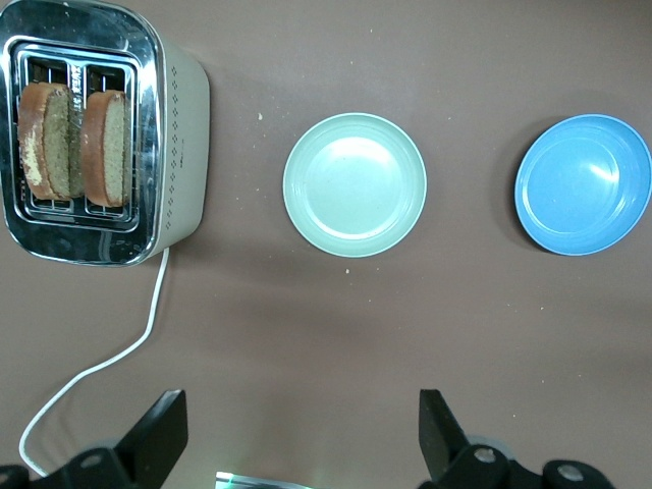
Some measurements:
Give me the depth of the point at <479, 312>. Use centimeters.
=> 62 centimeters
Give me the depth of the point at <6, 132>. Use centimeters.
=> 37 centimeters
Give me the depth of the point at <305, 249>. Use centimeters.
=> 59 centimeters
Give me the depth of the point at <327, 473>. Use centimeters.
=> 67 centimeters
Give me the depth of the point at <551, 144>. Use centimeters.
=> 55 centimeters
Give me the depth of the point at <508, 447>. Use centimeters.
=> 67 centimeters
